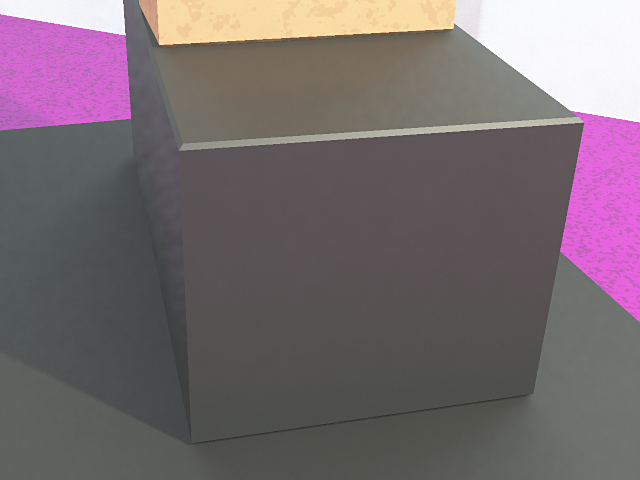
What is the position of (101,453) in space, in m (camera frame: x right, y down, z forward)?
(-0.041, 0.040, 0.170)

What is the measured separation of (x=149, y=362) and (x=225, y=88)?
0.064 metres

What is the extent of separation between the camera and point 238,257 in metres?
0.155

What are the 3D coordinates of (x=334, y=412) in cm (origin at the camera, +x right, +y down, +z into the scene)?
(0.3, 3.3, 17.7)

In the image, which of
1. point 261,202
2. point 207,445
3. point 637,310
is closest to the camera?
point 261,202

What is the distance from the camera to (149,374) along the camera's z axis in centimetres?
19.1

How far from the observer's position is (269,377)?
6.65 inches

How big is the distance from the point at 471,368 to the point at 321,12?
0.259 ft

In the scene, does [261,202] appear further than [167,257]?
No

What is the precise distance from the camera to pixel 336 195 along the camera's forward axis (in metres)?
0.154

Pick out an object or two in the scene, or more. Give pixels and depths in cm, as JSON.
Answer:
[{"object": "box", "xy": [347, 222], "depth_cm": 15.7}]

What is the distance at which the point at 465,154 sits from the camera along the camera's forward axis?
0.156 metres

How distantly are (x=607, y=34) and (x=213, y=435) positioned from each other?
28.4cm

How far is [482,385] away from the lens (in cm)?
18.4

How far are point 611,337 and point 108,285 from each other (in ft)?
0.388

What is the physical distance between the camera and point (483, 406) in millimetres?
186

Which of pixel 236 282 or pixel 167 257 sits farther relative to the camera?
pixel 167 257

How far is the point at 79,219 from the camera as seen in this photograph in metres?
0.249
